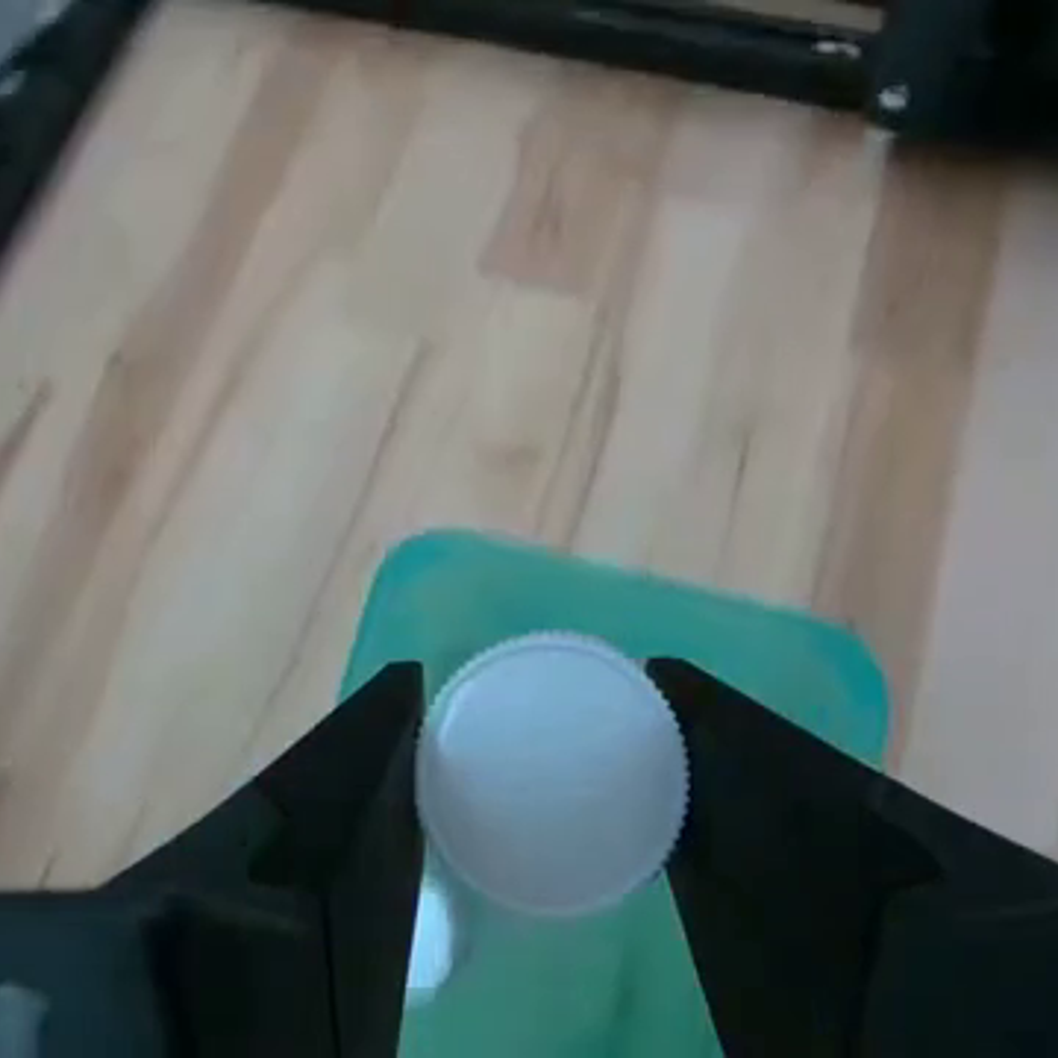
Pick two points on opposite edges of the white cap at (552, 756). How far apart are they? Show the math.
True size ≈ 2.7 cm
Edge pixels: (552, 633), (552, 915)
Size in the image = 915 - 633 = 282 px
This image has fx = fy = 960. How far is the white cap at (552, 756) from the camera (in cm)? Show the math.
Distance from the camera = focal length · true size / size in the image = 960 · 2.7 / 282 = 9.2 cm
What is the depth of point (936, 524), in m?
0.305
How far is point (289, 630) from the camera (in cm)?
31.3
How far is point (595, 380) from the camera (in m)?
0.335
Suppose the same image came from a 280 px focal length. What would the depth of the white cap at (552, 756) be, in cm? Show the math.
Distance from the camera = focal length · true size / size in the image = 280 · 2.7 / 282 = 2.7 cm
